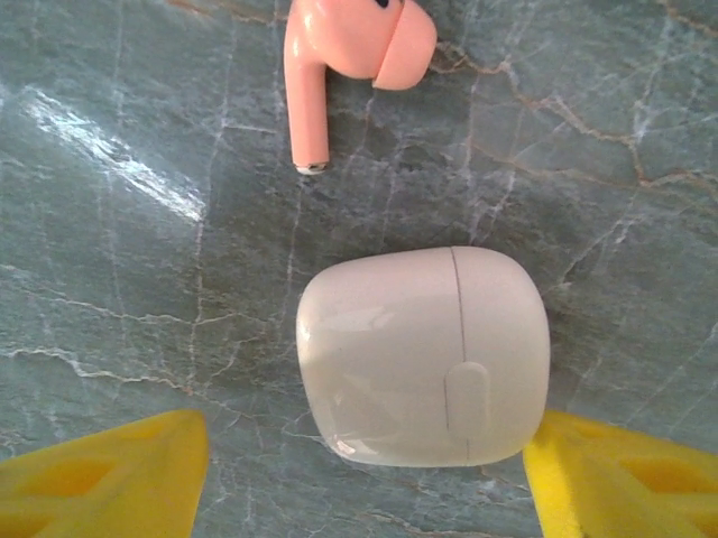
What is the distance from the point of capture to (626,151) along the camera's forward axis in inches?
2.98

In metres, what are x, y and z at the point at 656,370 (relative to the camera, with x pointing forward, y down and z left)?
(0.095, 0.023, -0.064)

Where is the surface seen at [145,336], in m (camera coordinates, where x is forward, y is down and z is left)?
(0.098, 0.016, 0.049)

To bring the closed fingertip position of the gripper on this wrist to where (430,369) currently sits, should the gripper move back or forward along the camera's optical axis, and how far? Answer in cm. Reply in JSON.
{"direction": "back", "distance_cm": 2.0}

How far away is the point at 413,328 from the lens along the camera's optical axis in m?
0.073

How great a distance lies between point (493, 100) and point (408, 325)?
0.040 m

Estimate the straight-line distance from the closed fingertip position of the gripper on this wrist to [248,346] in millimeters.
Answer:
31

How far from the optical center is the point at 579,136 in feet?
0.246

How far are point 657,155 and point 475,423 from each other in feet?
0.185

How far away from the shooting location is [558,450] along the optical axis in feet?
0.257

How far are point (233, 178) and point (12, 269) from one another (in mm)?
55

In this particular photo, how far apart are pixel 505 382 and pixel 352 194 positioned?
4.3 centimetres

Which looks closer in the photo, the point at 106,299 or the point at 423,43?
the point at 423,43

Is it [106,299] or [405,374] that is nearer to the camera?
[405,374]

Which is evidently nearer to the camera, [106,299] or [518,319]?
[518,319]

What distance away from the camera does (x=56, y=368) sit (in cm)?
10.4

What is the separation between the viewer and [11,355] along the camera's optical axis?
0.103 metres

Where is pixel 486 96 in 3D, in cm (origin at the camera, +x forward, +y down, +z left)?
(7.3, -2.8, -2.1)

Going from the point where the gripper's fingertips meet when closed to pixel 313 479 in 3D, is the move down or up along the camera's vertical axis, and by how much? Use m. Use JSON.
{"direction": "down", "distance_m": 0.021}

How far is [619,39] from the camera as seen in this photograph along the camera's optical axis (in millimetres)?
69

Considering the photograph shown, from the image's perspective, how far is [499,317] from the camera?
73 millimetres

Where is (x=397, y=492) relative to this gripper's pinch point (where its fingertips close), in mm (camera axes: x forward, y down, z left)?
(23, 25, -9)

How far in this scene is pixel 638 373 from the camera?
3.76 inches

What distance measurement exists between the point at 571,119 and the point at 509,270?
0.028m

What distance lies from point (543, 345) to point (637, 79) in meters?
0.047
